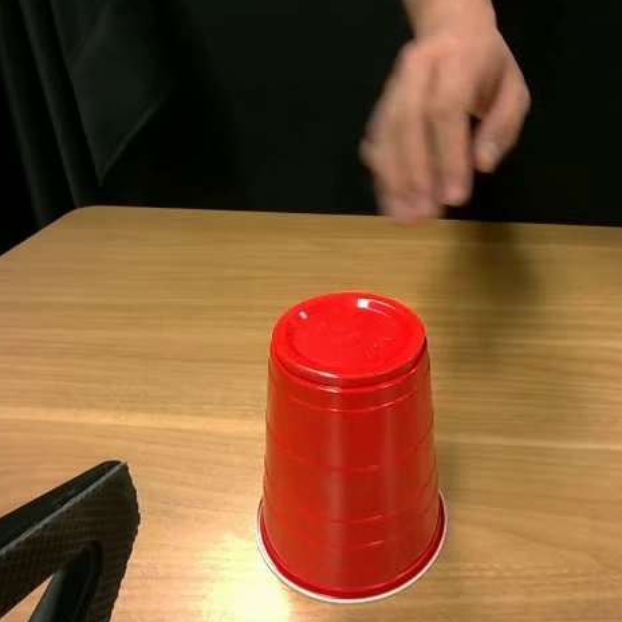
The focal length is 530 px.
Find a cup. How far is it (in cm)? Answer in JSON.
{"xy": [351, 510], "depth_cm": 20.4}
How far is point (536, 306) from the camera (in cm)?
45.0
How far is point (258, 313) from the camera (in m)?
0.430
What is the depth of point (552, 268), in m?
0.512
